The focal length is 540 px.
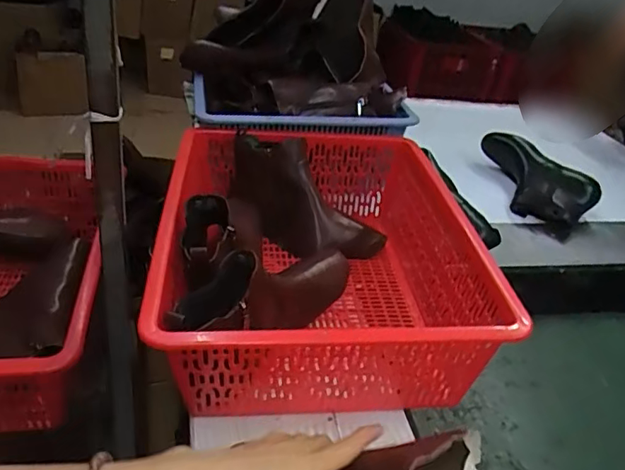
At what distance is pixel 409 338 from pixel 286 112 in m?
0.494

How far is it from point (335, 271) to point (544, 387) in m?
0.331

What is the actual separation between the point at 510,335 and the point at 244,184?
466mm

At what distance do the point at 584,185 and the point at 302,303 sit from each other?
714 millimetres

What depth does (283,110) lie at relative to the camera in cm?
86.7

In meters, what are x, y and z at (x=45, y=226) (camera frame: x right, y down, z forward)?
(-0.461, -0.015, 0.924)

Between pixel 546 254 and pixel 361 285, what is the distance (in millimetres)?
411

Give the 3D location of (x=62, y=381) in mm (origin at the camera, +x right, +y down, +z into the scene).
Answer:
(-277, 162, 593)

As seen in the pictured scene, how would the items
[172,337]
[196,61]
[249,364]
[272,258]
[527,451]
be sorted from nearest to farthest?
1. [172,337]
2. [249,364]
3. [527,451]
4. [272,258]
5. [196,61]

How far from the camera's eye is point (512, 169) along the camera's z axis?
1.181 meters

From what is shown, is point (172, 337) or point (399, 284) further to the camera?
point (399, 284)

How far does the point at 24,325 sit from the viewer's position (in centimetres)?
72.5

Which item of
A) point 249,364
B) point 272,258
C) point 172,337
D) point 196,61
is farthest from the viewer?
point 196,61

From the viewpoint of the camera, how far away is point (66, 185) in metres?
0.950

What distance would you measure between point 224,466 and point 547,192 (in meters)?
0.859

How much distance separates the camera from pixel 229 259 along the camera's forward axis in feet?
1.776

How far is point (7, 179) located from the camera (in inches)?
35.39

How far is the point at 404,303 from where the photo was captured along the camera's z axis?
2.525 feet

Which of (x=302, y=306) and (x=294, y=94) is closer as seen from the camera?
(x=302, y=306)

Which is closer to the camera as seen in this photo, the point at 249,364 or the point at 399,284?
the point at 249,364

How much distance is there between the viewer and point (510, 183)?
3.977 ft

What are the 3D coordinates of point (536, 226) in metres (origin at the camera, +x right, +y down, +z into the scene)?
(0.432, -0.017, 1.034)

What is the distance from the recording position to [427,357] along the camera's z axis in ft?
1.729
